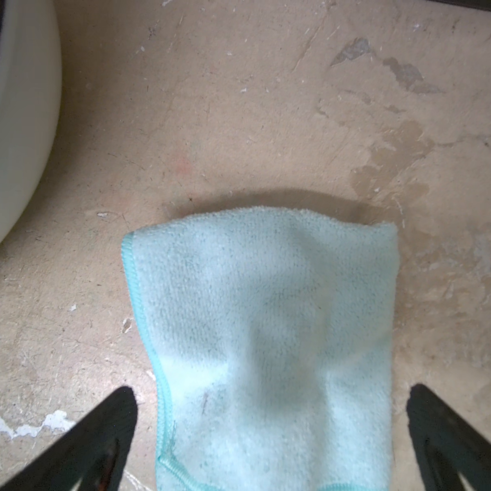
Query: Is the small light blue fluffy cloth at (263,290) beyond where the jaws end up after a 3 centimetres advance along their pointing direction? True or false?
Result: True
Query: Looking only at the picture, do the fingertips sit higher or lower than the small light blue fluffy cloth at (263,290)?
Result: Lower
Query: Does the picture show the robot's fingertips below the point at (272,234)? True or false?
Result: True
